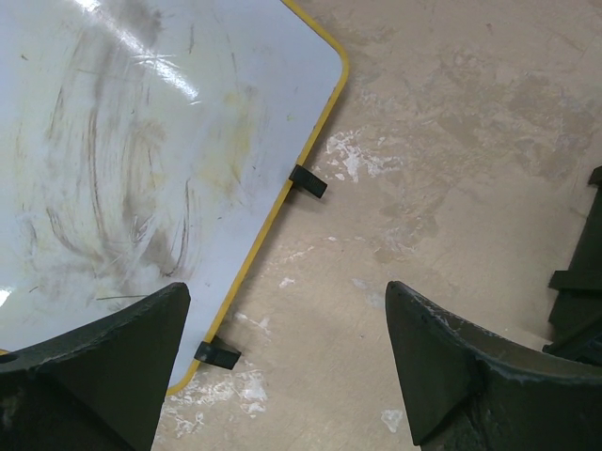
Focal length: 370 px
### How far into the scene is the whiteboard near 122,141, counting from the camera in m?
Its depth is about 0.230 m.

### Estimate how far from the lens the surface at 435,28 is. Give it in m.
Roughly 0.320 m.

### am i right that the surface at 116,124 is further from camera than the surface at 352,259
No.

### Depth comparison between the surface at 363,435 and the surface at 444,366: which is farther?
The surface at 363,435, by depth.

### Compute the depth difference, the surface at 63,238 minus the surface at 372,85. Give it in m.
Close to -0.095 m.

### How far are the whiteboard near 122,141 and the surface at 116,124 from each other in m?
Roughly 0.011 m.

